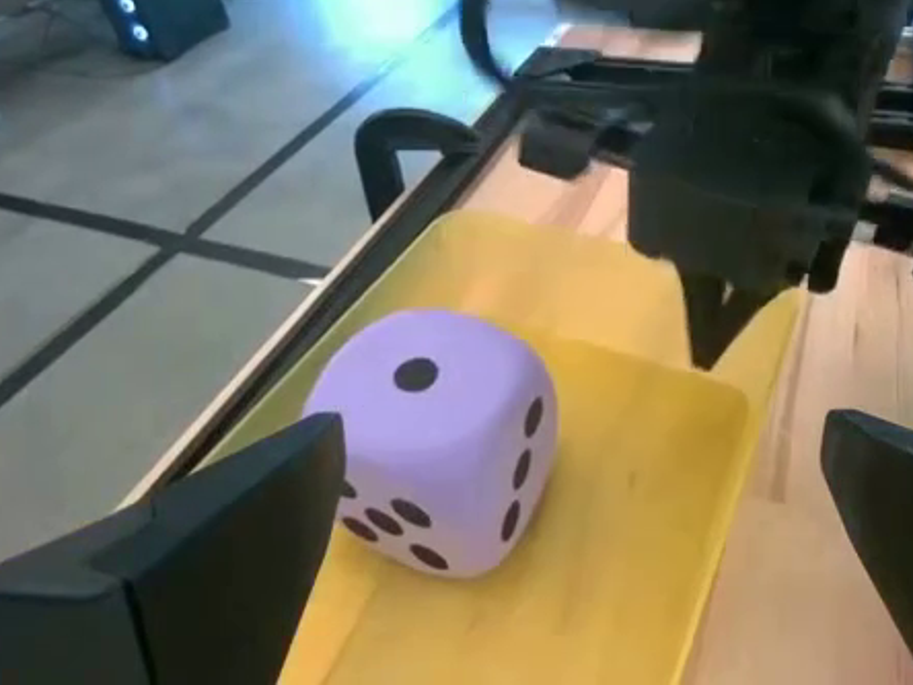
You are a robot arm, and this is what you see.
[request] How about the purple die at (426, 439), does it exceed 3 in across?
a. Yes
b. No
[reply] a
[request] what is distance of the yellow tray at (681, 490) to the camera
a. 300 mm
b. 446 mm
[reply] a
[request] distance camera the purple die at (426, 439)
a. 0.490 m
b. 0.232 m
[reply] b
